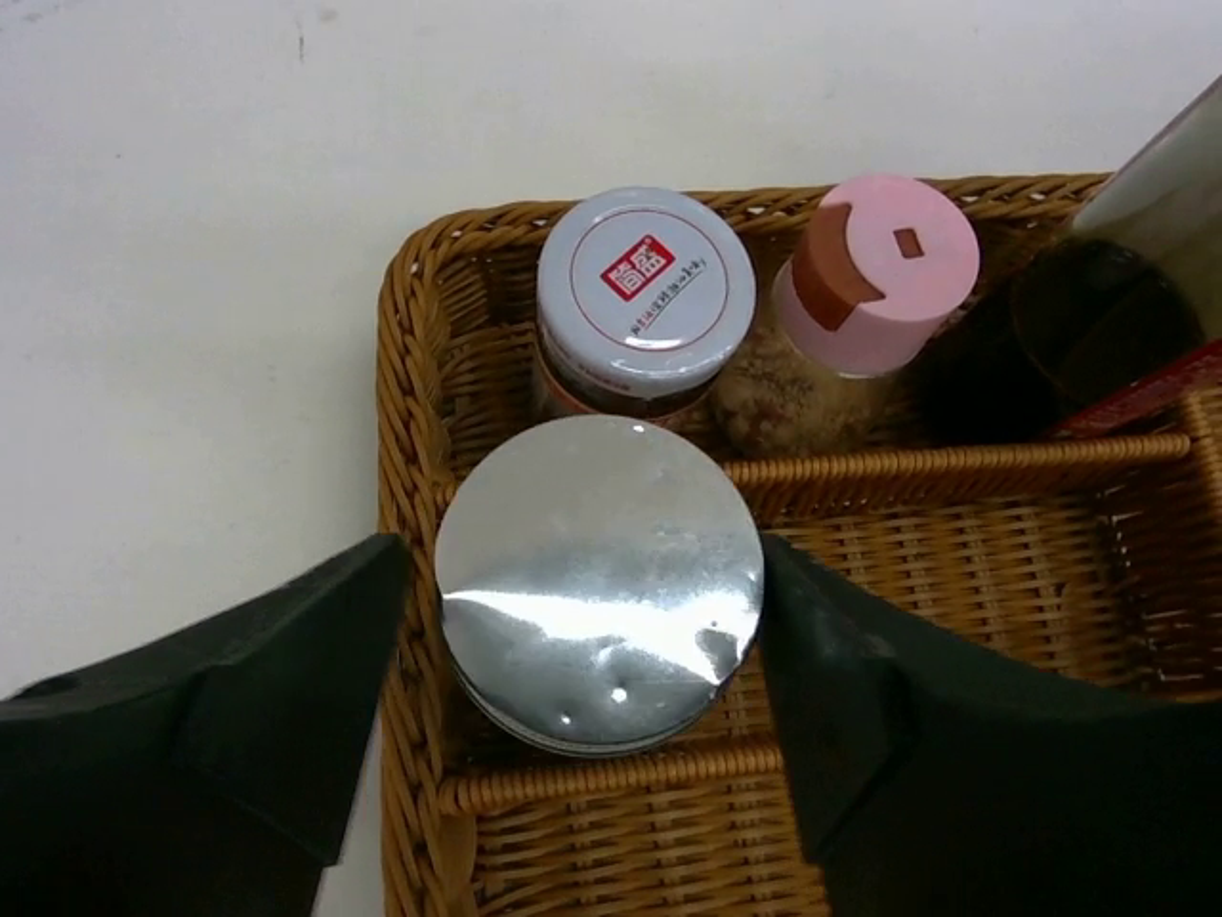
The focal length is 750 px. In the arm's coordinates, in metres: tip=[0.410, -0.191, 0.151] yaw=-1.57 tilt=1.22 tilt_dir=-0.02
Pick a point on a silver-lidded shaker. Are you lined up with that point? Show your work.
Silver-lidded shaker: pixel (613, 497)
Spot straight below the gripper: (573, 552)
Error right in the picture ~ 0.006 m
Error up in the picture ~ 0.005 m
Picture right, in the arm's axes = (cos(yaw), sin(yaw)) = (cos(-1.57), sin(-1.57)) = (0.001, -1.000)
Picture up, in the arm's axes = (-sin(yaw), cos(yaw)) = (1.000, 0.001)
Move = error right * picture right + error up * picture up = 0.006 * (0.001, -1.000) + 0.005 * (1.000, 0.001) = (0.005, -0.006) m
Goal = tip + move = (0.410, -0.191) + (0.005, -0.006) = (0.415, -0.197) m
Distance to move = sqrt(0.005**2 + (-0.006)**2) = 0.008 m
Lined up (within 0.02 m)? 0.008 < 0.02, so yes
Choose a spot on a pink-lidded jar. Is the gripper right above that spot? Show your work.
Pink-lidded jar: pixel (883, 268)
Spot straight below the gripper: (573, 552)
Error right in the picture ~ 0.082 m
Error up in the picture ~ 0.082 m
Picture right, in the arm's axes = (cos(yaw), sin(yaw)) = (cos(-1.57), sin(-1.57)) = (0.001, -1.000)
Picture up, in the arm's axes = (-sin(yaw), cos(yaw)) = (1.000, 0.001)
Move = error right * picture right + error up * picture up = 0.082 * (0.001, -1.000) + 0.082 * (1.000, 0.001) = (0.082, -0.082) m
Goal = tip + move = (0.410, -0.191) + (0.082, -0.082) = (0.492, -0.273) m
Distance to move = sqrt(0.082**2 + (-0.082)**2) = 0.116 m
Lined up (within 0.02 m)? 0.116 >= 0.02, so no
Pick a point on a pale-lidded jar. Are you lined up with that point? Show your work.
Pale-lidded jar: pixel (640, 287)
Spot straight below the gripper: (573, 552)
Error right in the picture ~ 0.018 m
Error up in the picture ~ 0.082 m
Picture right, in the arm's axes = (cos(yaw), sin(yaw)) = (cos(-1.57), sin(-1.57)) = (0.001, -1.000)
Picture up, in the arm's axes = (-sin(yaw), cos(yaw)) = (1.000, 0.001)
Move = error right * picture right + error up * picture up = 0.018 * (0.001, -1.000) + 0.082 * (1.000, 0.001) = (0.082, -0.018) m
Goal = tip + move = (0.410, -0.191) + (0.082, -0.018) = (0.492, -0.209) m
Distance to move = sqrt(0.082**2 + (-0.018)**2) = 0.084 m
Lined up (within 0.02 m)? 0.084 >= 0.02, so no
